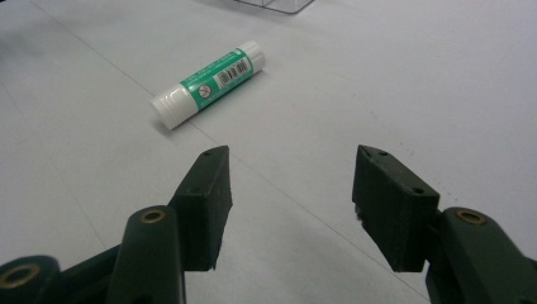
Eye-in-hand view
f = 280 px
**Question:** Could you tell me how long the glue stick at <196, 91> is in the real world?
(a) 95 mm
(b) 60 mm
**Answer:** a

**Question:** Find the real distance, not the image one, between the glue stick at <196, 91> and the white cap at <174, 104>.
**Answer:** 19 mm

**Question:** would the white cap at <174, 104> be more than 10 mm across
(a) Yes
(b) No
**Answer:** a

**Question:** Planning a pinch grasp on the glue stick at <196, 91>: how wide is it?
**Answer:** 23 mm

